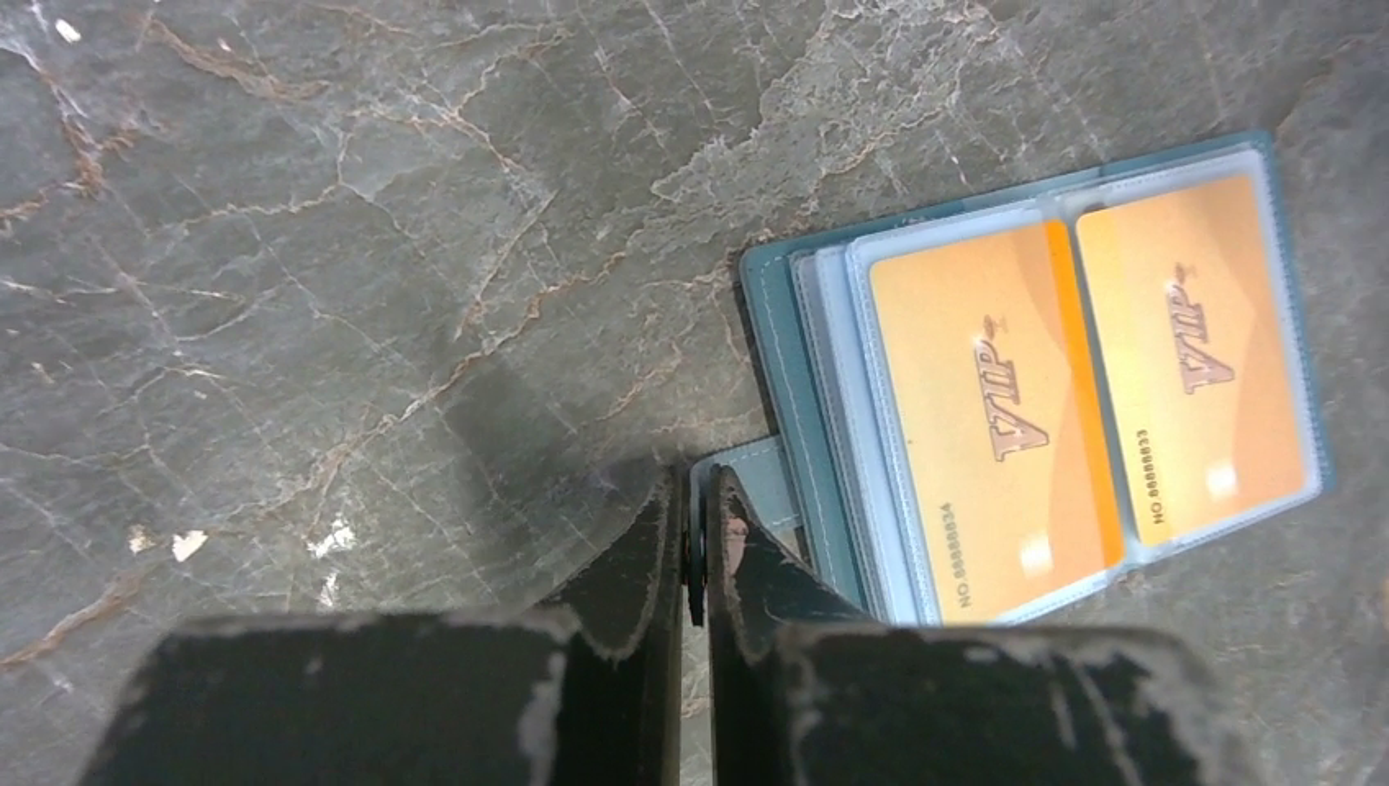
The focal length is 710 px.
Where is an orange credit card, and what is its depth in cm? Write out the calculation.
Position in the image: (981, 318)
Edges: (965, 241), (1039, 597)
Apparent size = √((1039 − 965)² + (597 − 241)²) = 364 px
Real size ≈ 8.7 cm
Depth = focal length × real size / apparent size = 710 × 8.7 / 364 = 17.0 cm
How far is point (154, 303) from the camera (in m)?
0.126
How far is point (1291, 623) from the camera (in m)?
0.206
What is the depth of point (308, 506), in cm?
13.4
